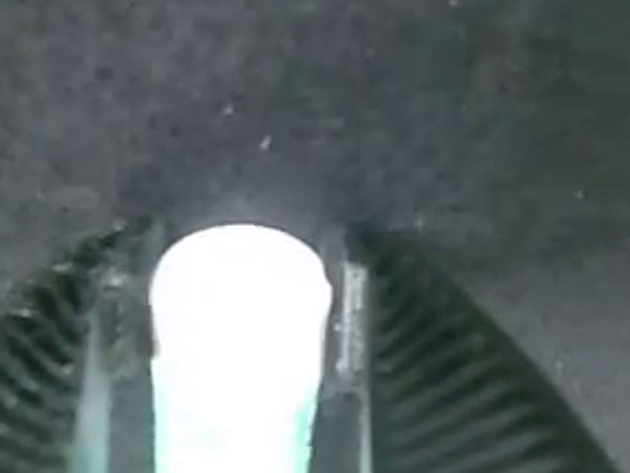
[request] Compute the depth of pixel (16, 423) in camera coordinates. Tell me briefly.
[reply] 10 centimeters.
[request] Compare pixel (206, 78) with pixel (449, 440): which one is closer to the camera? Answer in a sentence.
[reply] Pixel (449, 440) is the nearer one.
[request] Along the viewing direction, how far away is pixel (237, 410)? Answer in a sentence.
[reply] I'd say 12 centimeters.
